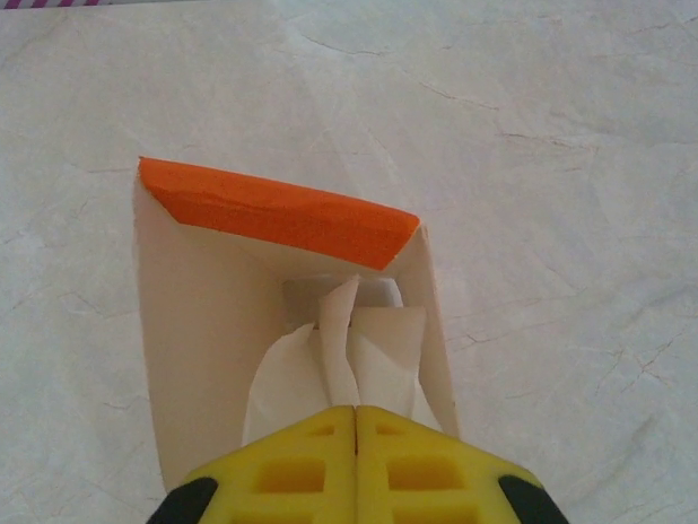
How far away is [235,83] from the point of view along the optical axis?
0.223m

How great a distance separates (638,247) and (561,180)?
5.3cm

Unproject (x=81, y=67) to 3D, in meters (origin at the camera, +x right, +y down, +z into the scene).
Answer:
(-0.131, -0.096, 0.216)

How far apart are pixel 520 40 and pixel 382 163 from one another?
11.1 centimetres

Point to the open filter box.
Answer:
(204, 320)

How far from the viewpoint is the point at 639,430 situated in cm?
21.0

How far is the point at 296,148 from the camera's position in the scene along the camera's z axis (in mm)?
219

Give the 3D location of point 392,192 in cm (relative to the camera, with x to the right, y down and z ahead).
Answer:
(2.1, -3.4, 22.0)

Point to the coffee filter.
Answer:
(330, 369)

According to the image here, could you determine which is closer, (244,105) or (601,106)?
(244,105)

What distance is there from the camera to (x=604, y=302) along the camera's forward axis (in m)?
0.221

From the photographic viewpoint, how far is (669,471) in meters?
0.207

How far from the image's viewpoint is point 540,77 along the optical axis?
0.244 meters

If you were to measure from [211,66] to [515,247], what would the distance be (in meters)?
0.178

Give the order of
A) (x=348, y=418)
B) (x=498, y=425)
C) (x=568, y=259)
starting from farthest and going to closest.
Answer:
(x=568, y=259)
(x=498, y=425)
(x=348, y=418)

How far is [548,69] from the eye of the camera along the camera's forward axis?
0.245m

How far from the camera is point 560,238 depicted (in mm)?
225

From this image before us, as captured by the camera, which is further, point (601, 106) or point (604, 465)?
point (601, 106)
